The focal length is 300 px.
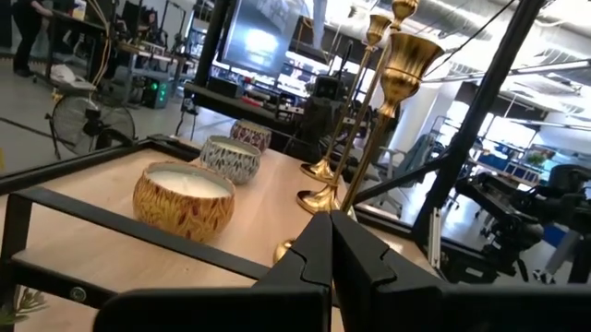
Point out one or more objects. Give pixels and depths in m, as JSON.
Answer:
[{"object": "large dark monitor", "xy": [259, 37], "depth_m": 1.219}]

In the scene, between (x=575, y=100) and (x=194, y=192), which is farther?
(x=575, y=100)

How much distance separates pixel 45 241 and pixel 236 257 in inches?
3.95

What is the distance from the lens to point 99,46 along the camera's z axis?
4365mm

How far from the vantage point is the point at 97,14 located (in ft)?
13.08

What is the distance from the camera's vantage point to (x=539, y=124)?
470.1 centimetres

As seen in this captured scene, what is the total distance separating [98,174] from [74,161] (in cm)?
4.2

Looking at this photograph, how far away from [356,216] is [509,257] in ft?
1.43

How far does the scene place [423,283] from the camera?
5.6 cm

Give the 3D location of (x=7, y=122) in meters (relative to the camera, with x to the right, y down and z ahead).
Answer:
(-2.630, -0.427, 2.686)

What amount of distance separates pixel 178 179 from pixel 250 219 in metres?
0.07

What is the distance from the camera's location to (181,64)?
523.8 cm

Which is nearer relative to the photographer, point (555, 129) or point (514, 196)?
point (514, 196)

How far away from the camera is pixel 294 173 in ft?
1.40

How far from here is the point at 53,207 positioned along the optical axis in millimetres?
125

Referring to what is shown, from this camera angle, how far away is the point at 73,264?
0.466 feet

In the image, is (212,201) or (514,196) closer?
(212,201)

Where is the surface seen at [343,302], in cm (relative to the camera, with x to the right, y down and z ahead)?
(1.3, 3.8, 8.5)
